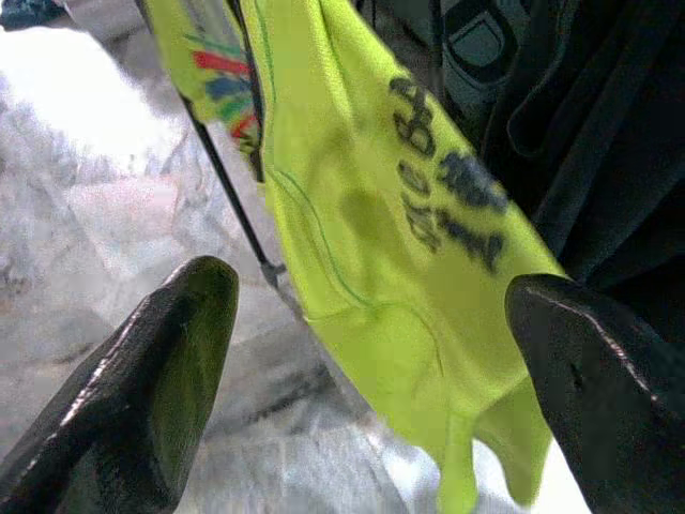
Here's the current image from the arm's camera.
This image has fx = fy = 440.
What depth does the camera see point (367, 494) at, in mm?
682 mm
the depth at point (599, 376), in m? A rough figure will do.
0.07 m
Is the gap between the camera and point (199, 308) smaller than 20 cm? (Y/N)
Y
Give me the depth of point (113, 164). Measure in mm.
1078 mm
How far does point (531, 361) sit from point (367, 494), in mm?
687 mm
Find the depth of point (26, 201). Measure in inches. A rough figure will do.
41 in
